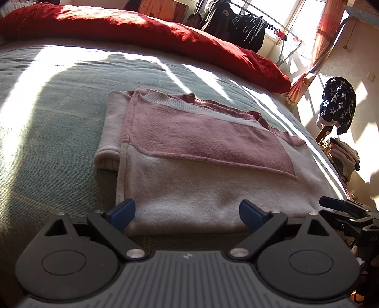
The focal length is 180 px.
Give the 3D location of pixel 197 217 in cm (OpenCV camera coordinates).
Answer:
(1.0, 5.9, 17.6)

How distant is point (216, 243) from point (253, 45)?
202.1cm

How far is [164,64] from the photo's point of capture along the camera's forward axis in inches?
21.41

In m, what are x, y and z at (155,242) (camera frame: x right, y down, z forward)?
(-0.030, 0.078, 0.152)

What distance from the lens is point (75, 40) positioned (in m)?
0.505

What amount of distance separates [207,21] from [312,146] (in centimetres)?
165.7

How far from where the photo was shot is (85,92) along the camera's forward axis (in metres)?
0.269

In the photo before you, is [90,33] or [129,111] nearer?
[129,111]

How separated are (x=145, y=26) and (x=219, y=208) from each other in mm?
796

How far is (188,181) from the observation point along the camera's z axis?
20.1 cm

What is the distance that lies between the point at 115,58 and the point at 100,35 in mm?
272

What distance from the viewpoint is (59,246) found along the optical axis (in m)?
0.053

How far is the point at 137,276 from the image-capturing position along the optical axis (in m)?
0.047

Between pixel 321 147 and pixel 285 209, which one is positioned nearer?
pixel 285 209

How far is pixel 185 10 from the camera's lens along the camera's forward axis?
1417 millimetres

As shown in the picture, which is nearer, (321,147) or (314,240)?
(314,240)

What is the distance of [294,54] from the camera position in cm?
185.2

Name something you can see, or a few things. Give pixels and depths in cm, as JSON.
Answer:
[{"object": "grey-green bedspread", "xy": [47, 132], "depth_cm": 17.7}, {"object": "sweater", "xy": [197, 166], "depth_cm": 21.5}]
